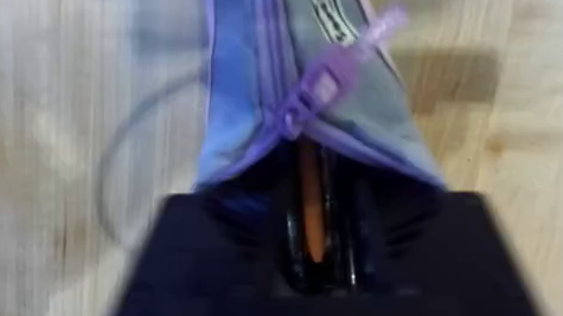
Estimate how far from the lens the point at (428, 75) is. ~0.237 metres
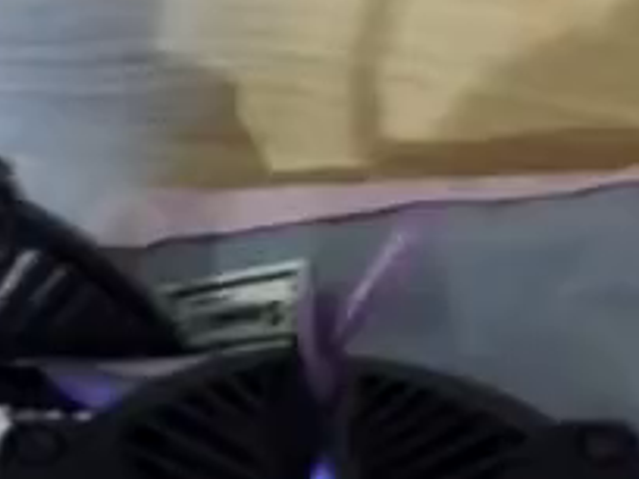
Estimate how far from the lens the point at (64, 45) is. ~0.321 metres
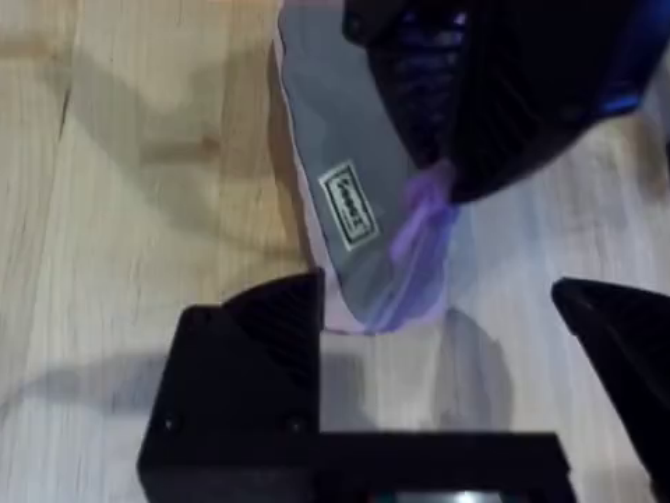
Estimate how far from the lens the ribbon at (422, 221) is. ~0.197 metres
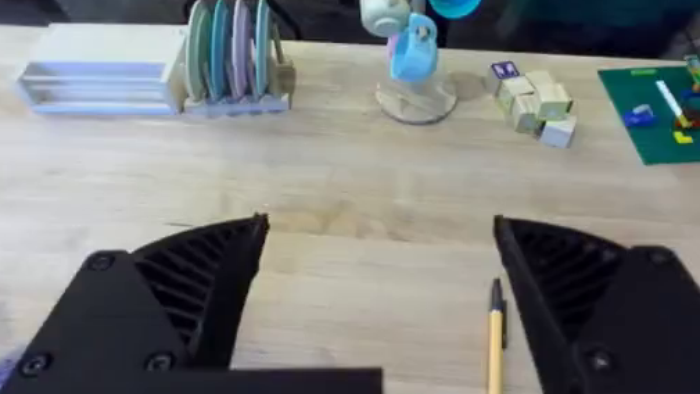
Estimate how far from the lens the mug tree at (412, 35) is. ~0.518 metres
